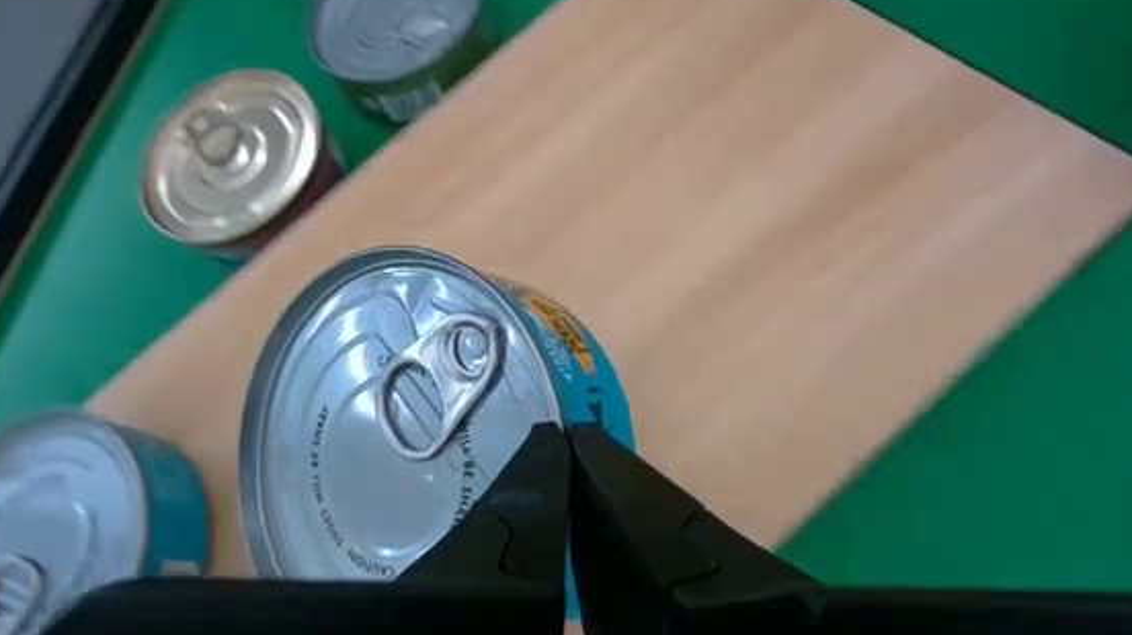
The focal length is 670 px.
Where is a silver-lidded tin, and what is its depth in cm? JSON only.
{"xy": [240, 166], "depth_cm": 28.1}
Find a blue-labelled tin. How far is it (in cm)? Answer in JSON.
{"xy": [68, 513], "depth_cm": 20.1}
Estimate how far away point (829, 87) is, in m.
0.221
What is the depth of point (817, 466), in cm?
18.3
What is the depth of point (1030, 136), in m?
0.200
